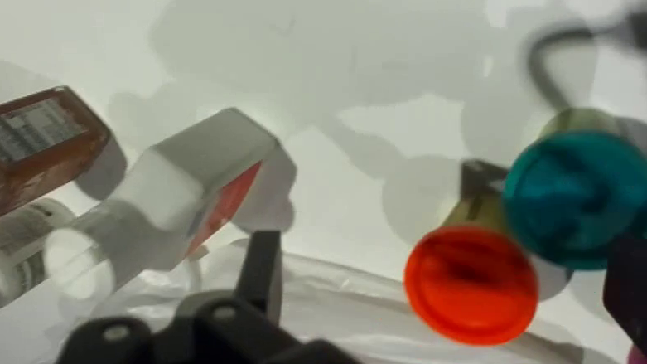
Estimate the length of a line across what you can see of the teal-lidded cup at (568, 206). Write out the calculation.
Real span: about 5.0 cm
Edges: (521, 243), (639, 151)
Span in the image = sqrt((639 - 521)^2 + (243 - 151)^2) = 150 px
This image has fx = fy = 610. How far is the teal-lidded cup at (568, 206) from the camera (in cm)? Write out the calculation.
Depth = focal length * real span / span in the image = 610 * 5.0 / 150 = 20.3 cm
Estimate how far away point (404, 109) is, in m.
0.27
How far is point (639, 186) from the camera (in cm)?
19.8
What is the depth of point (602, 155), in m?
0.20
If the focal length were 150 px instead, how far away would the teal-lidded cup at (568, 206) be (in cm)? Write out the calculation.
Depth = focal length * real span / span in the image = 150 * 5.0 / 150 = 5.0 cm
